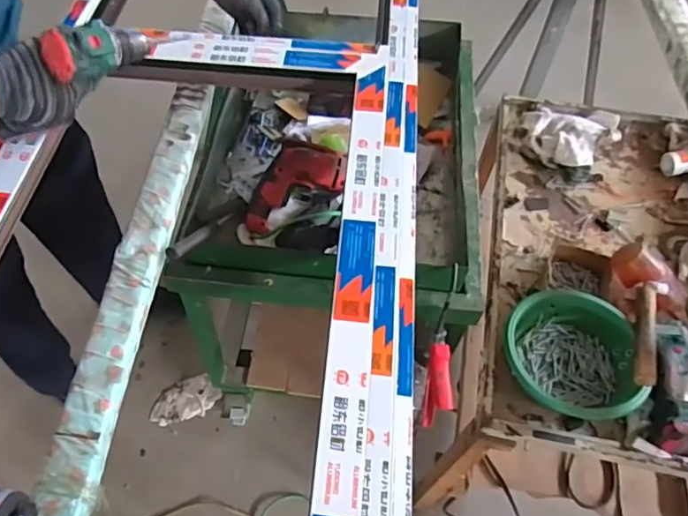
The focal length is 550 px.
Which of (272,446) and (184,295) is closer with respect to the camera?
(184,295)

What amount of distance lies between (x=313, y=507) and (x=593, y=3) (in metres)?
1.91

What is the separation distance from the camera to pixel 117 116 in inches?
54.41

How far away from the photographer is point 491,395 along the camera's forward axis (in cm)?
92.3

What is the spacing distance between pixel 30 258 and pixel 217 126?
1.772 ft

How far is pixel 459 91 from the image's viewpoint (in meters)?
1.18

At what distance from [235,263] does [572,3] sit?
1.56m

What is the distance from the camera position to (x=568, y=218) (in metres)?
1.20

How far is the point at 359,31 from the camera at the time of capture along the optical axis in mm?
1325

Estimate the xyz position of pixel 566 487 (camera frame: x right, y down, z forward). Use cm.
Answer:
(47.0, 49.0, 120.3)

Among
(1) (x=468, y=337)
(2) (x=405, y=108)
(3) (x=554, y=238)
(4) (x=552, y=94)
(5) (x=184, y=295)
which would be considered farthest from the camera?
(4) (x=552, y=94)

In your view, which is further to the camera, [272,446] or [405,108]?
[272,446]

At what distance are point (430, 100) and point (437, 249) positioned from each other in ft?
1.31

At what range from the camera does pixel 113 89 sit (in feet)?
4.43

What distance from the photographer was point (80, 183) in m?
1.23

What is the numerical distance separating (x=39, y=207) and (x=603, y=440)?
1180 millimetres

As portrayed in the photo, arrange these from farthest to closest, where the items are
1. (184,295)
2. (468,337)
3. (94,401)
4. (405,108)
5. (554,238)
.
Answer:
(468,337), (554,238), (184,295), (405,108), (94,401)

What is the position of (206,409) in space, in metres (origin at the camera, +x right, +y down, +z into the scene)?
(-0.386, 0.424, 1.495)

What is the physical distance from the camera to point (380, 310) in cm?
67.4

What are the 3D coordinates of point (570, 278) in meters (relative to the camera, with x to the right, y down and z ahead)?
(0.423, 0.040, 1.092)

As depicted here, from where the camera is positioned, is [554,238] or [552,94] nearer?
[554,238]

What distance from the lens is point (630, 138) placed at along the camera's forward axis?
4.377ft
